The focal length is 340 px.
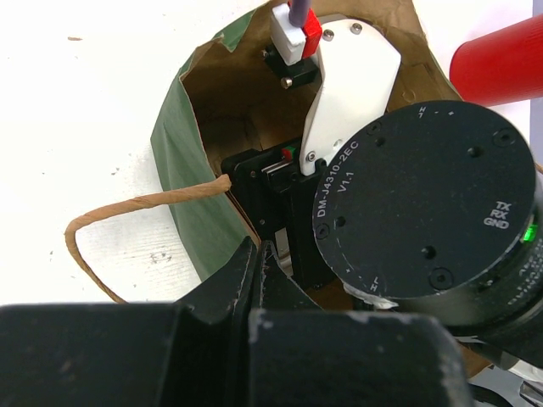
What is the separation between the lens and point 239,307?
0.248 ft

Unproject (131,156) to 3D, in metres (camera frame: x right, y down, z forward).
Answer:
(-0.145, -0.053, 0.347)

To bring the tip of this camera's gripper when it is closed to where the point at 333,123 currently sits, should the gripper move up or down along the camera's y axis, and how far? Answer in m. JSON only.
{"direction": "up", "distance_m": 0.059}

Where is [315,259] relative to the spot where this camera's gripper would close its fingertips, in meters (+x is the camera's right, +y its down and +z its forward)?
(0.032, 0.014, 0.051)

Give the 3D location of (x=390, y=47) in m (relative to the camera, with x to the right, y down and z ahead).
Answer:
(0.059, -0.077, 0.160)

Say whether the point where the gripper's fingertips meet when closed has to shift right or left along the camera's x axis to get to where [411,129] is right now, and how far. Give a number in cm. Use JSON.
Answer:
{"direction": "right", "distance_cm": 4.9}

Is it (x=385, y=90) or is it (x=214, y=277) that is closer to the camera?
(x=214, y=277)

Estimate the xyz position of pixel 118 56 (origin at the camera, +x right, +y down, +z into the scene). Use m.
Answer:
(-0.152, -0.152, 0.333)

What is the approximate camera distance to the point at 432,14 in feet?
1.591

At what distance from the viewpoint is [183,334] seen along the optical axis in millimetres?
39

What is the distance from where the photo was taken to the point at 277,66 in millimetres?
169

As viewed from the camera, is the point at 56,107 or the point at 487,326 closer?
the point at 487,326

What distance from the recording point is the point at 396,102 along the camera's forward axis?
8.04 inches

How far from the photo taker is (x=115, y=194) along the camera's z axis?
34.5 centimetres

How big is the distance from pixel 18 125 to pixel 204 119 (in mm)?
171

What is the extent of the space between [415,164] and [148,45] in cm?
33.4

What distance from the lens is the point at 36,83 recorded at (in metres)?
0.309

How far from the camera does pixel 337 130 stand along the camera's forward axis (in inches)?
6.69

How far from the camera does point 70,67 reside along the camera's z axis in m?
0.317

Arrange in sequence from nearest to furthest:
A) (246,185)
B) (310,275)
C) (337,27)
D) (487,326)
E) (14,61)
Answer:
(487,326) → (337,27) → (246,185) → (310,275) → (14,61)

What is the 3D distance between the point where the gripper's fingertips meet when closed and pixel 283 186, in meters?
0.041

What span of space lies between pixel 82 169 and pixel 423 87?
31.0 cm

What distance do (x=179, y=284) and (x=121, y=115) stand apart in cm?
19.3

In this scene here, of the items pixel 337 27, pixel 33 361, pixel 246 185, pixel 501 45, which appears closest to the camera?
pixel 33 361

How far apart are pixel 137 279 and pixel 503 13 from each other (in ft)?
2.251

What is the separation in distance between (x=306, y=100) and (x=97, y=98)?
0.686ft

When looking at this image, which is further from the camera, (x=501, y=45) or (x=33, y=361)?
(x=501, y=45)
